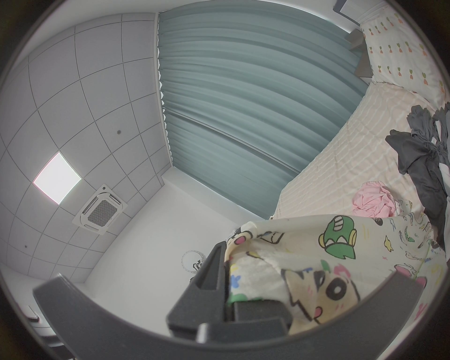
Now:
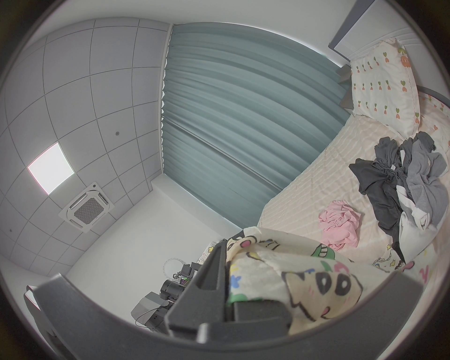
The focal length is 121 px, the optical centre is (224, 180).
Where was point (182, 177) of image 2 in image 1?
[192, 168]
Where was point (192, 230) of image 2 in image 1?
[207, 220]
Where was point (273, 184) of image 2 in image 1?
[290, 167]
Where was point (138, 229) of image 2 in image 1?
[154, 225]
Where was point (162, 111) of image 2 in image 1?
[163, 102]
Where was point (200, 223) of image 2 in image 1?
[214, 213]
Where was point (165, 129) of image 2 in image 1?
[168, 121]
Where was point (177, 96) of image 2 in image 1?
[176, 83]
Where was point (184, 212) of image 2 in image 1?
[197, 204]
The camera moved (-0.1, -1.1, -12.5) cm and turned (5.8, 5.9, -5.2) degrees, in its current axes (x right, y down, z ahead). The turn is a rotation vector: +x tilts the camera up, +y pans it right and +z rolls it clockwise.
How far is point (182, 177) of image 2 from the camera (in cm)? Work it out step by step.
In image 1: (192, 168)
Lens distortion: small
Corrected for the turn = (192, 168) rotated by (-5.8, -5.9, 5.2) degrees = (179, 177)
Shift in x = 179 - 182 = -3 px, too small to triangulate
Estimated depth ~ 292.3 cm
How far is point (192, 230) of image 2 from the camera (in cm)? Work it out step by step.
In image 1: (207, 220)
Lens distortion: small
Corrected for the turn = (207, 220) rotated by (-5.8, -5.9, 5.2) degrees = (189, 233)
Shift in x = 189 - 192 = -3 px, too small to triangulate
Estimated depth ~ 285.3 cm
